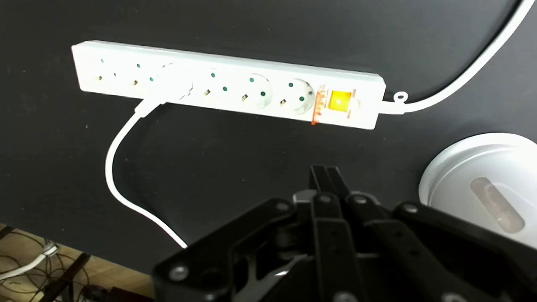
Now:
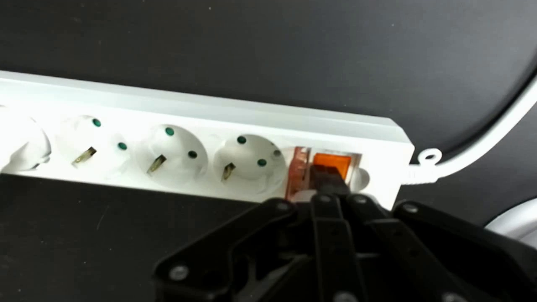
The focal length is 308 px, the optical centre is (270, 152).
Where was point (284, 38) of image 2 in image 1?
[310, 44]
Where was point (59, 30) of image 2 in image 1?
[187, 43]
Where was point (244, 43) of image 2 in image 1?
[287, 47]
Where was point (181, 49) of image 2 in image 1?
[252, 51]
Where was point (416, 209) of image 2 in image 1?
on the gripper
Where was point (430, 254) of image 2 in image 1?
on the gripper
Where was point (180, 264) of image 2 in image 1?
on the gripper
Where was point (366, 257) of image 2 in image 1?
on the gripper
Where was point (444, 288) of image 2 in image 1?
on the gripper
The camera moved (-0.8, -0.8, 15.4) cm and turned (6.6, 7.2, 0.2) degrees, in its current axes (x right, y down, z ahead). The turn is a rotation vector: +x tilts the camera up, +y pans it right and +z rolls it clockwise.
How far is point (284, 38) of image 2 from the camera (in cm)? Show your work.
Same point in image 1: (310, 44)
Lens distortion: small
With the camera's turn undone = (310, 44) rotated by (-6.6, -7.2, -0.2) degrees = (270, 83)
Parallax in y = 83 - 38 = 45 px
Pixels from centre = 83 - 152 = -69 px
Depth = (focal length * move down - pixels from centre * move ahead) / parallax = (308 * (-0.8) - (-69) * 15.4) / 45 = (-246.4 - (-1062.6)) / 45 = 816.2 / 45 = 18.1 cm
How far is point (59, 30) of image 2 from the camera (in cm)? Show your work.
Same point in image 1: (187, 43)
Lens distortion: small
With the camera's turn undone = (187, 43) rotated by (-6.6, -7.2, -0.2) degrees = (147, 78)
Parallax in x = 147 - 59 = 88 px
Pixels from centre = 147 - 270 = -123 px
Depth = (focal length * move right - pixels from centre * move ahead) / parallax = (308 * (-0.8) - (-123) * 15.4) / 88 = (-246.4 - (-1894.2)) / 88 = 1647.8 / 88 = 18.7 cm
